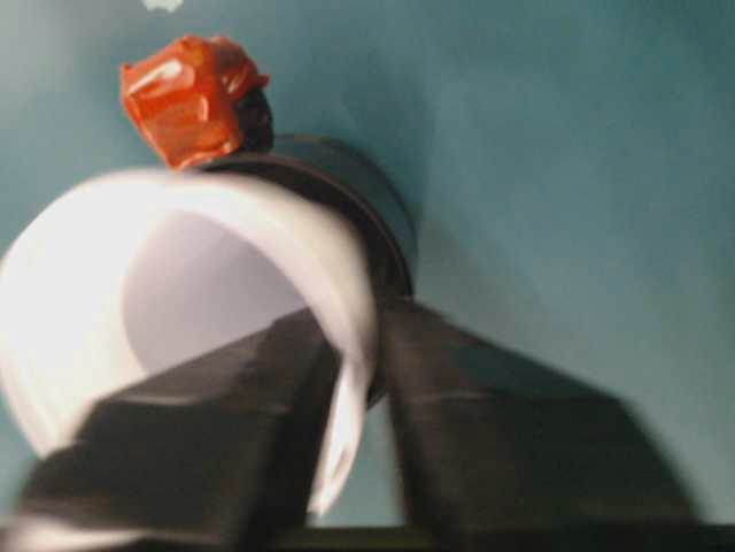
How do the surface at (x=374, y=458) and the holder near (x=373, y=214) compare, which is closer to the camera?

Looks like the holder near (x=373, y=214).

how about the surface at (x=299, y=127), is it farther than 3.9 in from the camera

yes

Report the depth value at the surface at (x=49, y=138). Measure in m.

About 0.226 m.

